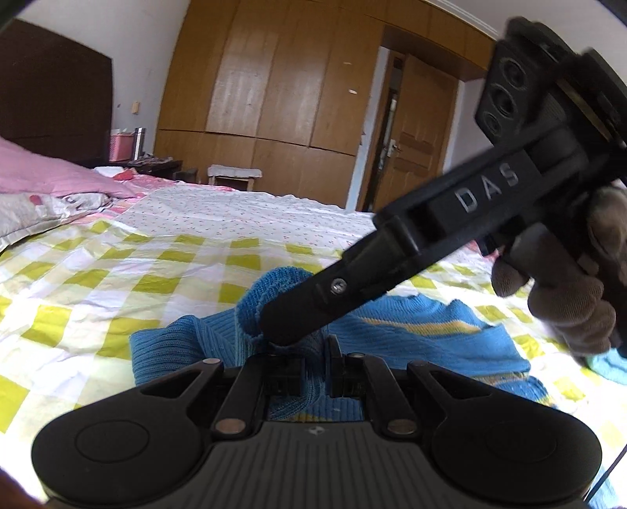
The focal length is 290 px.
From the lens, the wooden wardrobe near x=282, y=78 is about 1.919 m away.
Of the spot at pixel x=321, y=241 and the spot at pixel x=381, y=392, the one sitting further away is the spot at pixel x=321, y=241.
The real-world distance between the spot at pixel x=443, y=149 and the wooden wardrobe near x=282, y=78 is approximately 1.959 m.
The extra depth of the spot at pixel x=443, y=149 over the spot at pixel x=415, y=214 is 2.791 m.
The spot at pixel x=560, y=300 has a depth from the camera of 0.100 m.
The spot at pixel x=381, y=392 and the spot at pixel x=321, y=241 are 0.623 m apart.
